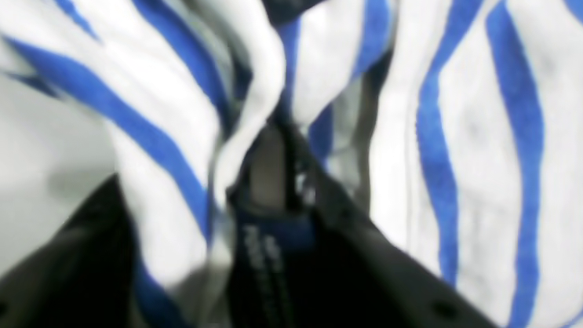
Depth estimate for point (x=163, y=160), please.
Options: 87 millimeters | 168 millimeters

87 millimeters

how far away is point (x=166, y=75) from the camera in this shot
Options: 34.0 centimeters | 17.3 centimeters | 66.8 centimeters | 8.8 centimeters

8.8 centimeters

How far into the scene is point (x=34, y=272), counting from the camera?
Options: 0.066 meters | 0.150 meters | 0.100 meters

0.066 meters

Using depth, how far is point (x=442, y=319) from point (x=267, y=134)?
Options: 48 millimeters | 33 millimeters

48 millimeters

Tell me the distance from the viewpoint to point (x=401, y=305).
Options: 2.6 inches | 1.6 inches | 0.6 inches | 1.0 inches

2.6 inches

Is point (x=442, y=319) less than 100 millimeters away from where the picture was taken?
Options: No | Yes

Yes

